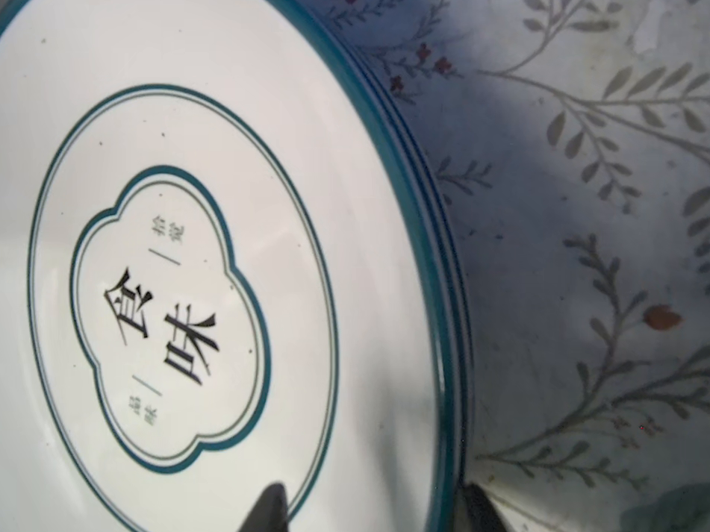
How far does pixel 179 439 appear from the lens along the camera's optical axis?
15.9 centimetres

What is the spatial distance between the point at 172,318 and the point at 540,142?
0.375 ft

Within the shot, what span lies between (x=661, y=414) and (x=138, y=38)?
157mm

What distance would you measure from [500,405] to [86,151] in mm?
144

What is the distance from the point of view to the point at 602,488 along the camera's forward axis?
11.6 centimetres

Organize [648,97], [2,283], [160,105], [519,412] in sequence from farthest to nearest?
[2,283], [160,105], [519,412], [648,97]

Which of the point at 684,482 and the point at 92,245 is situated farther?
the point at 92,245

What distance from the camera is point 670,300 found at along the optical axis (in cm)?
10.4

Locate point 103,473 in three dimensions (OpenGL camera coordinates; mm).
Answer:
(-84, -64, -178)

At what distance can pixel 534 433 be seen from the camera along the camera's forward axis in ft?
0.401

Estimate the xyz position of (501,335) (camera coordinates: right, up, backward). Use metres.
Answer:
(0.036, -0.015, -0.123)

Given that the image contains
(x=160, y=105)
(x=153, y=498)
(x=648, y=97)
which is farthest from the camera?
(x=153, y=498)

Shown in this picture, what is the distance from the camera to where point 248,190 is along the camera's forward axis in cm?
13.5

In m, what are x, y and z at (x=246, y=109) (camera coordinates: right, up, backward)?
(-0.028, 0.038, -0.128)

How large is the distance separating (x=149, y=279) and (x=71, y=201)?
42 millimetres

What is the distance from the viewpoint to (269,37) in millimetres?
111

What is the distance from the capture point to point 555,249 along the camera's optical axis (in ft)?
0.376

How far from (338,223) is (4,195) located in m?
0.134

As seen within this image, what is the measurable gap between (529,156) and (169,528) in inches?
5.85

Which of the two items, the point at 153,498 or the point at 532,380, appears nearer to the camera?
the point at 532,380

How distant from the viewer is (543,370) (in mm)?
119

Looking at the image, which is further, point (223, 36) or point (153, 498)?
point (153, 498)

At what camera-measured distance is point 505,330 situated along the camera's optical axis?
0.123 meters
